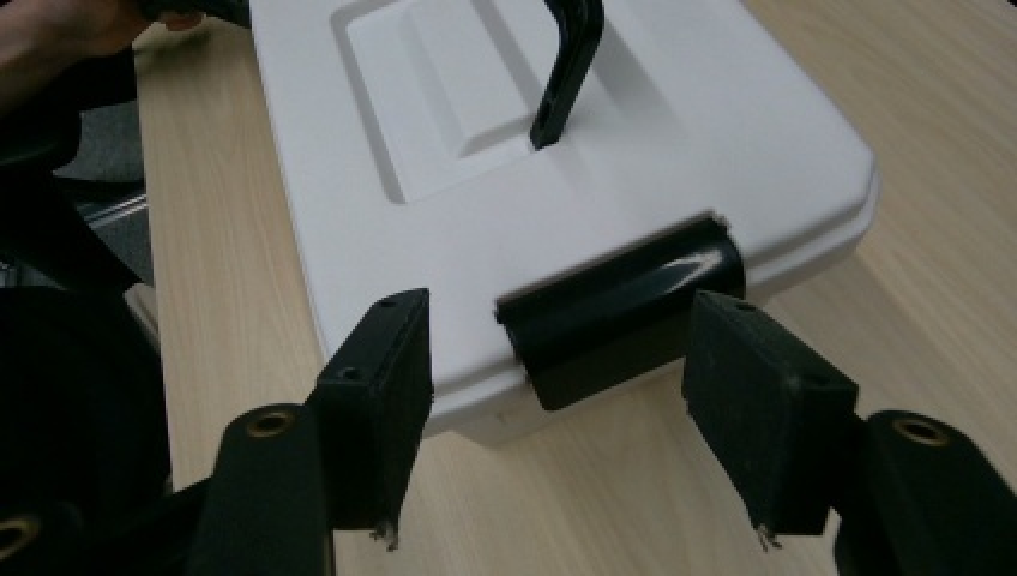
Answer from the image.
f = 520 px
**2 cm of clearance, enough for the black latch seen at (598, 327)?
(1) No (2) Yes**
(1) No

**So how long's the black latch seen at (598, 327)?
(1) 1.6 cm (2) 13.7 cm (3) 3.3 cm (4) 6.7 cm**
(4) 6.7 cm

